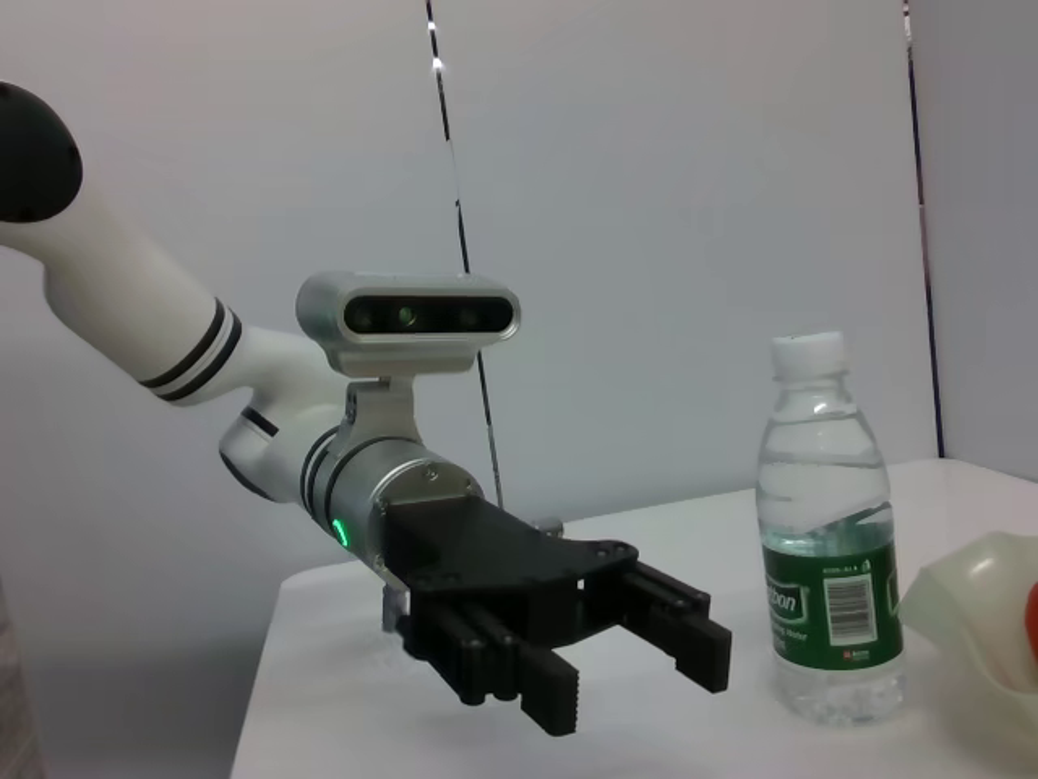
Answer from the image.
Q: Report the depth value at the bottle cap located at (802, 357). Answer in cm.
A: About 44.0 centimetres from the camera.
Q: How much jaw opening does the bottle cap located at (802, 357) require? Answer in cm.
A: I'd estimate 2.0 centimetres.
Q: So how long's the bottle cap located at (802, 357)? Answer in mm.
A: around 31 millimetres
